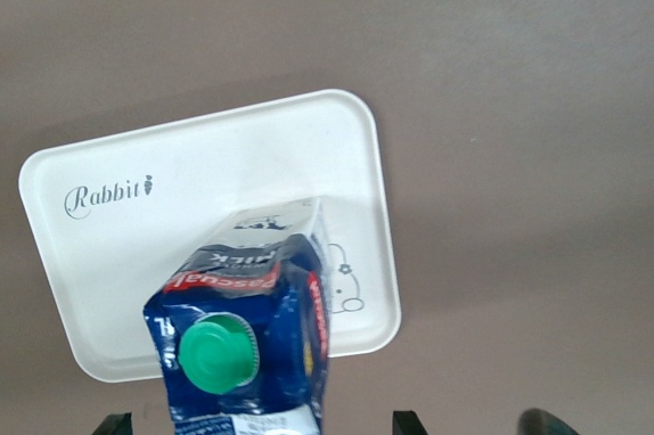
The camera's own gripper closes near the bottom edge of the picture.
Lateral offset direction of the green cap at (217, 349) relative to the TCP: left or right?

left

